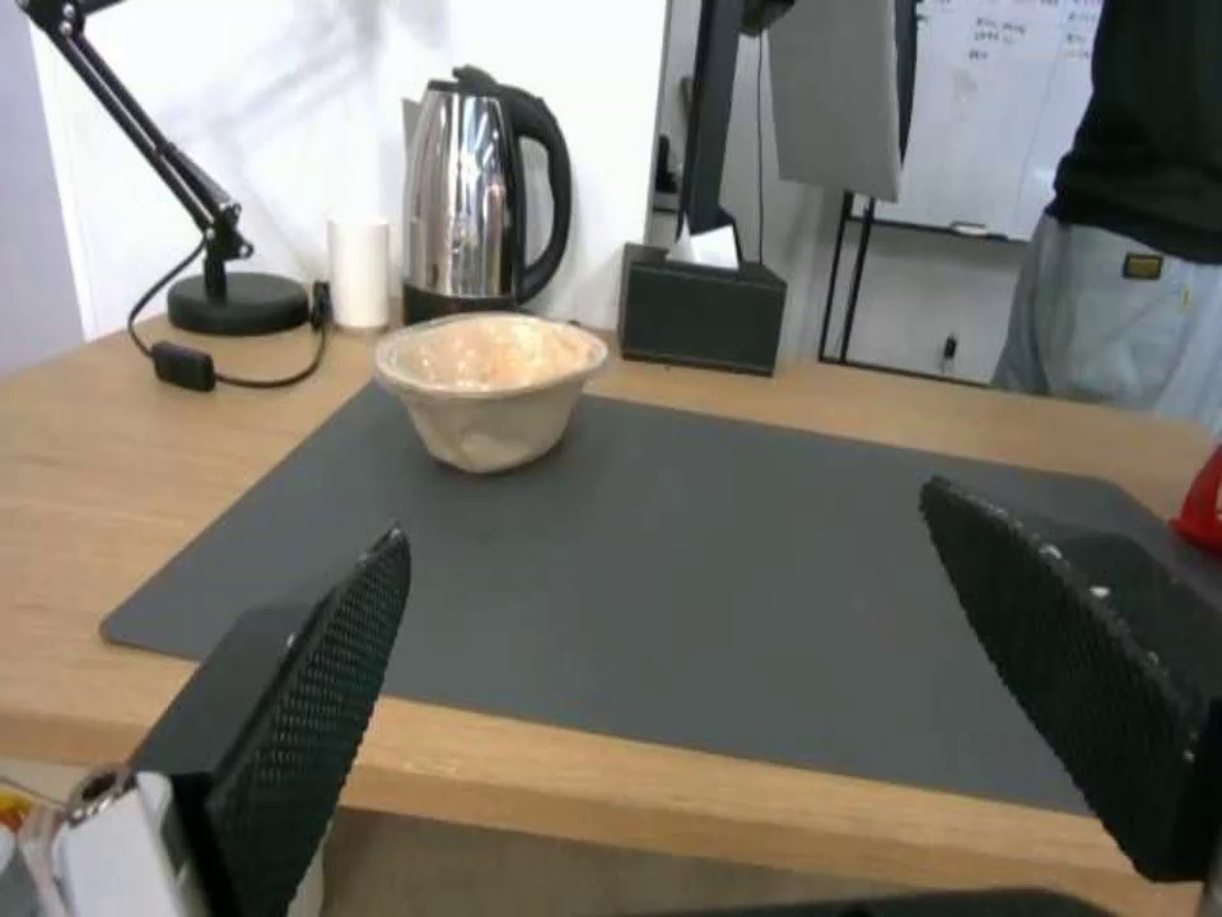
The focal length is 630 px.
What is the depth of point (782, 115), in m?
1.975
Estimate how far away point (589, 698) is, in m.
0.309
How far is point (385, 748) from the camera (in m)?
0.270
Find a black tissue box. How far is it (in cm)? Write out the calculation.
Position in the image: (685, 313)
Endpoints: (620, 300), (782, 320)
Apparent size = √((782 − 620)² + (320 − 300)²) = 163 px
True size ≈ 20.4 cm
Depth = focal length × true size ÷ apparent size = 630 × 20.4 ÷ 163 = 78.8 cm
